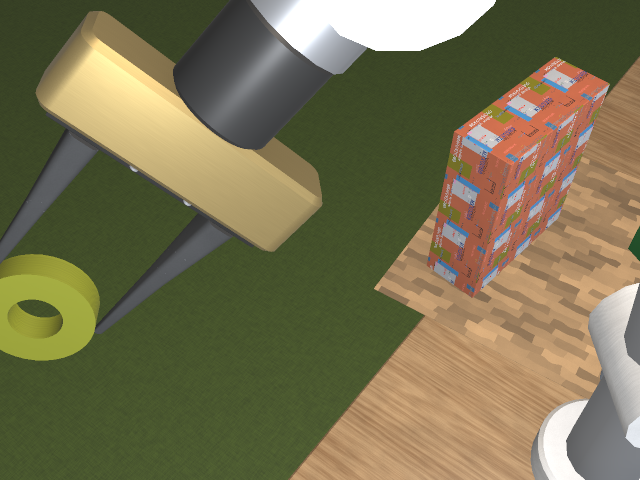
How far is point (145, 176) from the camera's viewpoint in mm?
397

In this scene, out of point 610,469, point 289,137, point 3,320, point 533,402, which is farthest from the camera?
point 289,137

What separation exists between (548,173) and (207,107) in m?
0.49

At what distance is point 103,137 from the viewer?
37.0cm

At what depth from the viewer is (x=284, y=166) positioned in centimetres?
40.3

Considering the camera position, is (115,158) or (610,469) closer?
(115,158)

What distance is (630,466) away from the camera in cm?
60.0

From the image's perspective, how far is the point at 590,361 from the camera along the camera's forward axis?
76.0cm

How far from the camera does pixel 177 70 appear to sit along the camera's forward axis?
368 millimetres

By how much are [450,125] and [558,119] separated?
134.5 centimetres

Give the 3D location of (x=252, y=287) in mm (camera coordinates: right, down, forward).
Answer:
(-149, 105, 1648)

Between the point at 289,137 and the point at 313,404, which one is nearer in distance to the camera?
the point at 313,404

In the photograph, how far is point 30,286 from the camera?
0.43 meters

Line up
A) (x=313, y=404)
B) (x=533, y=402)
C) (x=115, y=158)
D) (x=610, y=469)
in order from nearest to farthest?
(x=115, y=158) → (x=610, y=469) → (x=533, y=402) → (x=313, y=404)

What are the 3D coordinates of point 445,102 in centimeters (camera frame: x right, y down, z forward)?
(35.2, -38.6, 209.5)

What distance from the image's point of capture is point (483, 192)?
70.7 cm

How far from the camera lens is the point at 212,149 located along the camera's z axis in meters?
0.38

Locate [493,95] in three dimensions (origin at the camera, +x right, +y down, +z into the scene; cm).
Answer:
(49.3, -41.1, 212.1)

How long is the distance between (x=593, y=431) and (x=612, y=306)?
0.12m

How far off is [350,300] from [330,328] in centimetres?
8.7

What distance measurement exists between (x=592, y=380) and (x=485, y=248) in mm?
169

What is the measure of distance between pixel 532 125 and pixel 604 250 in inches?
9.42

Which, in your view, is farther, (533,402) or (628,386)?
(533,402)
